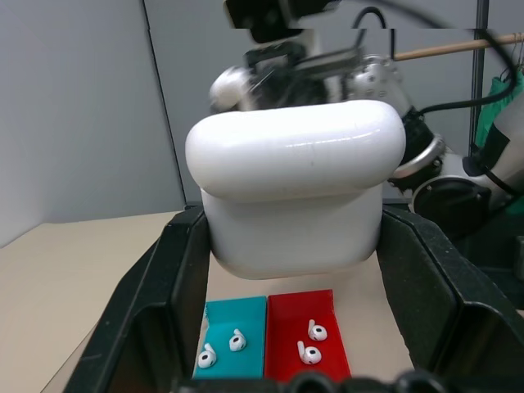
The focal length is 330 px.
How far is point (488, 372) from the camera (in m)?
0.058
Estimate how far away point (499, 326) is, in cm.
5.6
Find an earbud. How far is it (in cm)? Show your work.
Position in the image: (309, 355)
Edge pixels: (298, 350), (320, 360)
Size in the image = √((320 − 298)² + (360 − 350)²) = 24 px
Physical size ≈ 2.3 cm
Distance from the camera = focal length × physical size / size in the image = 330 × 2.3 / 24 = 31.6 cm
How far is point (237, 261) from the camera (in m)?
0.092
